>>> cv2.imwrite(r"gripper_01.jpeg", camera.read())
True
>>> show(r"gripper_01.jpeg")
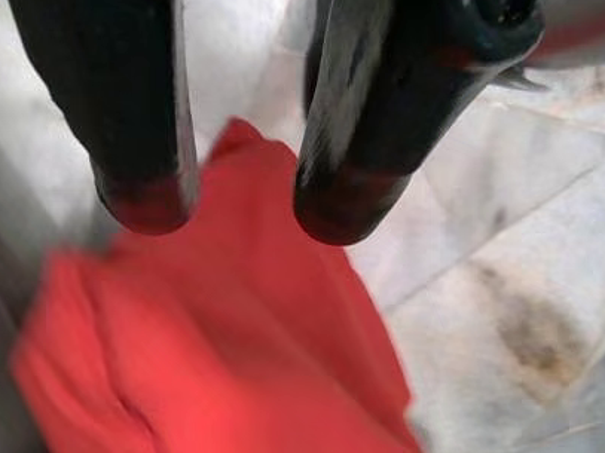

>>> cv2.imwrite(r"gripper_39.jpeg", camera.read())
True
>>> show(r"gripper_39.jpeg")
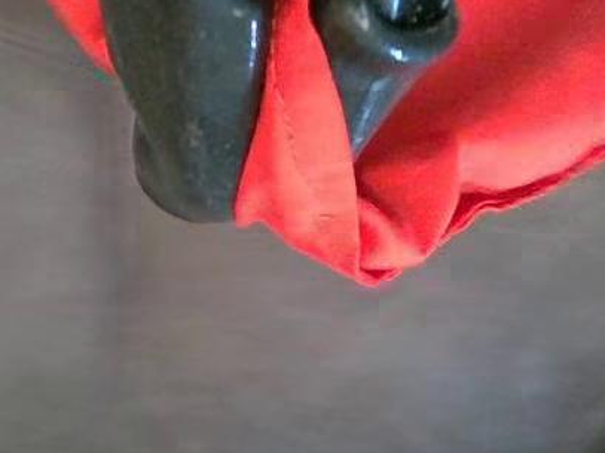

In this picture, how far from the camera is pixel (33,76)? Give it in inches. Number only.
13.1

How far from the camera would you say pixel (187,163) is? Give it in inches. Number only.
2.5

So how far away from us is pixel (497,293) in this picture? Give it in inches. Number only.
16.9

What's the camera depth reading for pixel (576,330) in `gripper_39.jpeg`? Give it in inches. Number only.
18.4

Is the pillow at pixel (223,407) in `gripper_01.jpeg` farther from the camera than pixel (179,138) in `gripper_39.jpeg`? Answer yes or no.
yes

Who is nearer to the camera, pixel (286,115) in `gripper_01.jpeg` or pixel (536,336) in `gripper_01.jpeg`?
pixel (286,115) in `gripper_01.jpeg`

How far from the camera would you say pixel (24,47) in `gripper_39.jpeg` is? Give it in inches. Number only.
12.9

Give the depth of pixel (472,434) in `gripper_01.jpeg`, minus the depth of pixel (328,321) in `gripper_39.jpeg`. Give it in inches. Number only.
15.9

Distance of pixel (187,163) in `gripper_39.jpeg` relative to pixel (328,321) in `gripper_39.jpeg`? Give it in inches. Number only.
14.2

